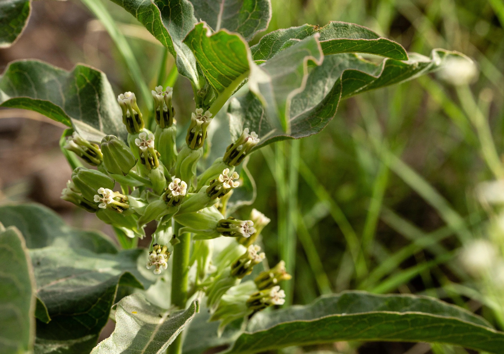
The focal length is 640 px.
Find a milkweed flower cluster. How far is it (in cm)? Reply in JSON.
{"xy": [178, 201], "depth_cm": 14.3}
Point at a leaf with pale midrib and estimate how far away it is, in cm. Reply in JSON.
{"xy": [329, 94], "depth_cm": 15.5}
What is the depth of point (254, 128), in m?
0.164
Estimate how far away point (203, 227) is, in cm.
14.9
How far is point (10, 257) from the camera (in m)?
0.112
